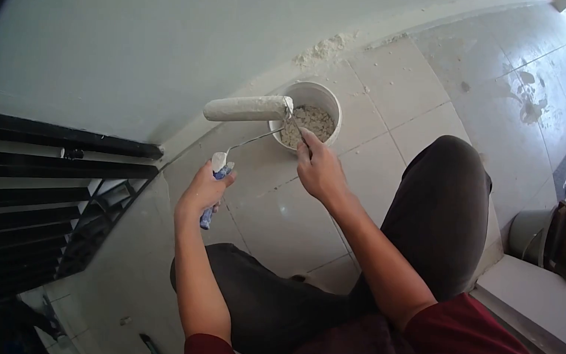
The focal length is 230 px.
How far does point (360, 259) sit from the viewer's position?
33.2cm

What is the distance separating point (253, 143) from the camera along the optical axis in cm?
73.1

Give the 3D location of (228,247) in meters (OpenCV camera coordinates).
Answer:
(-0.118, 0.150, 0.465)

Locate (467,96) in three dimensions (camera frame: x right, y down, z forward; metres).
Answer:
(0.734, -0.330, 0.655)

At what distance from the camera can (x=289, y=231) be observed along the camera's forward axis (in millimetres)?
754

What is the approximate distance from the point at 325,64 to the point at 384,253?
0.646 m

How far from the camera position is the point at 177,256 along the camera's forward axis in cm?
34.0

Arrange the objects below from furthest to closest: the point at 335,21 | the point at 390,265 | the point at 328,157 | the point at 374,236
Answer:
the point at 335,21 > the point at 328,157 > the point at 374,236 > the point at 390,265

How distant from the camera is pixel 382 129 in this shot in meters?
0.683

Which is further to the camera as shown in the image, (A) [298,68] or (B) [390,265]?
(A) [298,68]

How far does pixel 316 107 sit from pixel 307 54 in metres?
0.188

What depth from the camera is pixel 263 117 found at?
0.498 m

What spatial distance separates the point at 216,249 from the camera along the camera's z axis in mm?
460

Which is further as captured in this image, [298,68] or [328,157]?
[298,68]

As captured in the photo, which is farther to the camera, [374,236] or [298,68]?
[298,68]

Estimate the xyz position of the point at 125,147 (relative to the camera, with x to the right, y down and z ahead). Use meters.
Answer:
(-0.508, -0.093, 0.603)

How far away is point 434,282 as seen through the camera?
10.87 inches

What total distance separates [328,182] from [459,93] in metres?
0.779

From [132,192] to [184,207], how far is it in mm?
552

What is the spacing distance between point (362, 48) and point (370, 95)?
18.9cm

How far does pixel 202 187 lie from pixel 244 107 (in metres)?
0.215

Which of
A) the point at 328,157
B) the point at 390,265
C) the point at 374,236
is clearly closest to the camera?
the point at 390,265

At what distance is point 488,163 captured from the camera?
2.042 ft
